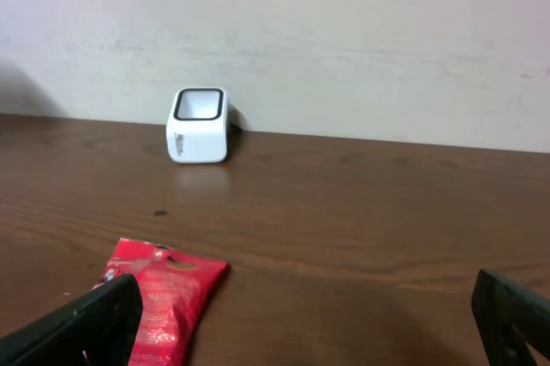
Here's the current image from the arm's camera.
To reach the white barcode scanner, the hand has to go left.
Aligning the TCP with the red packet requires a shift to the left.
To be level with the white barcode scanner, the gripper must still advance 39.6 cm.
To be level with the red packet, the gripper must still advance 14.1 cm.
